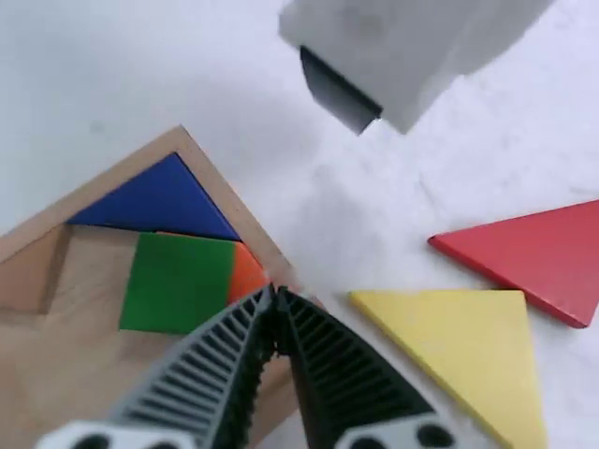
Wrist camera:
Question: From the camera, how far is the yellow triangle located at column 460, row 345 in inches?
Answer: Approximately 6.3 inches

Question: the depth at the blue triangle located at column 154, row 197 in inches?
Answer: Approximately 6.7 inches

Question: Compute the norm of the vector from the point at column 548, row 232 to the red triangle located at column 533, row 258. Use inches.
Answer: Approximately 0.5 inches

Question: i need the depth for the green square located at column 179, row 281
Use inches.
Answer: Approximately 6.0 inches

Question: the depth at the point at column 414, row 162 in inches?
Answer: Approximately 7.5 inches

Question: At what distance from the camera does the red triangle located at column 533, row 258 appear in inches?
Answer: Approximately 6.8 inches

